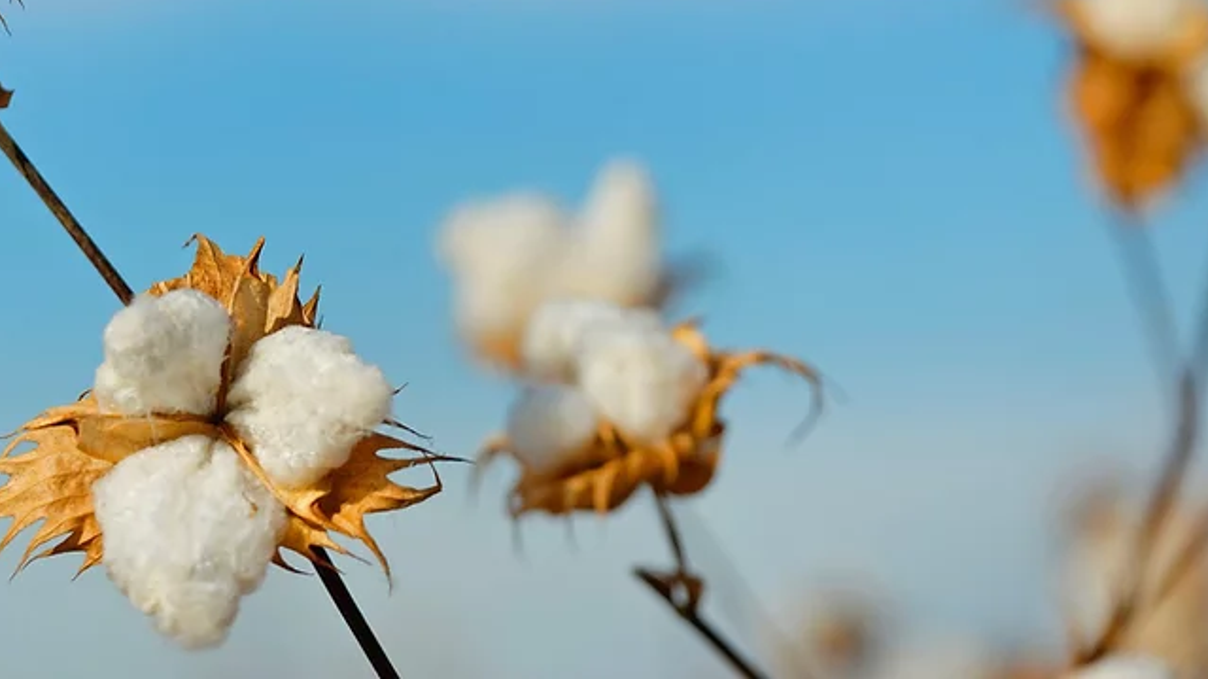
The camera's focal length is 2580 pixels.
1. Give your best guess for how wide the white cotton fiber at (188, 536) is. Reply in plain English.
Somewhere near 0.034 metres.
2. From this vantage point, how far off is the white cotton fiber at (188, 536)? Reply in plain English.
0.468 metres.
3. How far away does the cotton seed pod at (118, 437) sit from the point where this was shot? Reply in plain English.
I'd say 0.482 metres.
